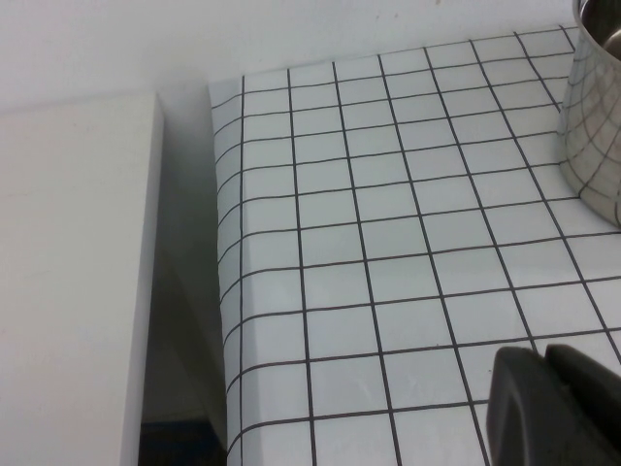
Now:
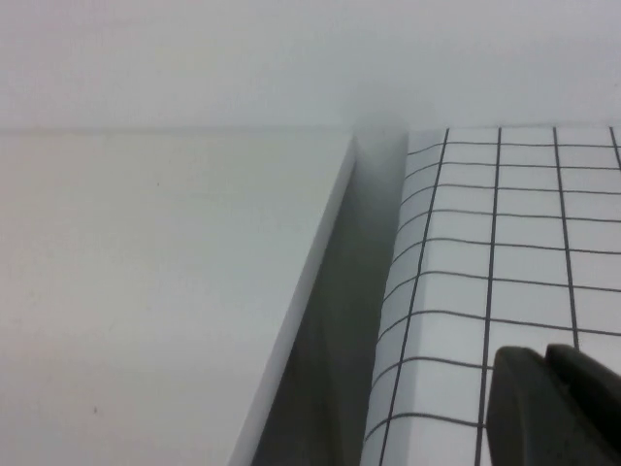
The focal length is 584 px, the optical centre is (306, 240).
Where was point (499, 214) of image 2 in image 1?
[298, 163]
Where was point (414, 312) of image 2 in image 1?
[244, 274]
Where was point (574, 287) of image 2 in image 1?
[362, 223]
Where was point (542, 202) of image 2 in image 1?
[331, 144]
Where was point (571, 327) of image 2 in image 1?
[362, 259]
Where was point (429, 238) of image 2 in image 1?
[245, 199]
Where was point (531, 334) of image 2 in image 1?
[336, 272]
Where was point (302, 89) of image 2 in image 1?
[92, 59]
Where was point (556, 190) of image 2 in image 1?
[340, 130]
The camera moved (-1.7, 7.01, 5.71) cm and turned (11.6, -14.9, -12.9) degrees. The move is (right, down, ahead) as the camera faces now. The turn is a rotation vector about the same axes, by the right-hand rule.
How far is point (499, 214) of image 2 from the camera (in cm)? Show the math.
Match in image 1: (298, 163)
Lens distortion: small
With the camera's turn undone = (298, 163) rotated by (-11.6, 14.9, 12.9) degrees = (456, 299)
Shift in y = 299 - 214 = 85 px
Pixels from centre = 299 - 240 = 59 px
Depth = (focal length * move down - pixels from centre * move ahead) / shift = (584 * 7.01 - 59 * 5.71) / 85 = (4093.84 - 336.89) / 85 = 3756.95 / 85 = 44.2 cm
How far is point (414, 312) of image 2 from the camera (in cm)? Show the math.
Match in image 1: (244, 274)
Lens distortion: small
With the camera's turn undone = (244, 274) rotated by (-11.6, 14.9, 12.9) degrees = (376, 398)
Shift in y = 398 - 312 = 86 px
Pixels from centre = 398 - 240 = 158 px
Depth = (focal length * move down - pixels from centre * move ahead) / shift = (584 * 7.01 - 158 * 5.71) / 86 = (4093.84 - 902.18) / 86 = 3191.66 / 86 = 37.1 cm
